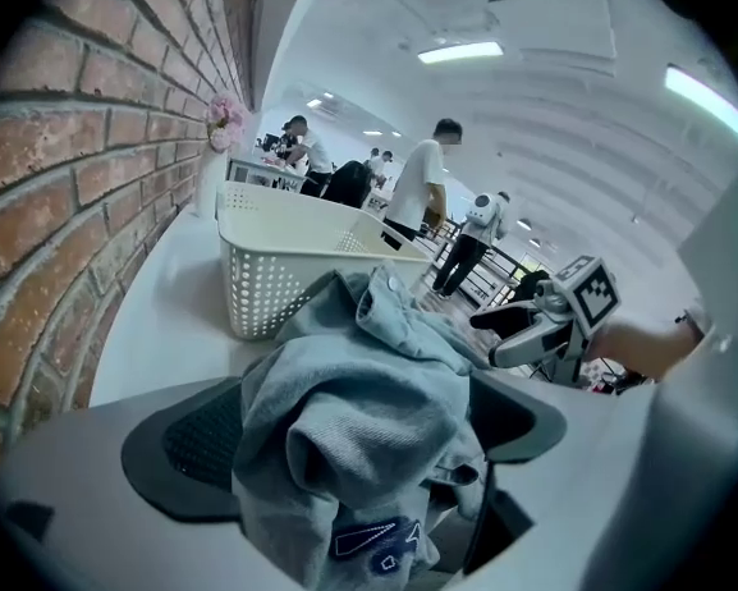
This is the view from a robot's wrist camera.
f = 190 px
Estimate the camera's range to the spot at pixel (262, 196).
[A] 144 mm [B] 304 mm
[B] 304 mm

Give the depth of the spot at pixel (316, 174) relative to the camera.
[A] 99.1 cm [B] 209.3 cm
[B] 209.3 cm

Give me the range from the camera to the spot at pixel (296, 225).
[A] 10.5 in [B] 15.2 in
[B] 15.2 in

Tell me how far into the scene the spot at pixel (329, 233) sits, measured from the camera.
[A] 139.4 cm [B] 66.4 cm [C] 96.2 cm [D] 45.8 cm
[D] 45.8 cm

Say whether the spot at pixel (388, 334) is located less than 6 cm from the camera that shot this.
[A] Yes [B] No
[B] No

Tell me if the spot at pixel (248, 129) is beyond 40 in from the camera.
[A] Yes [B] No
[A] Yes

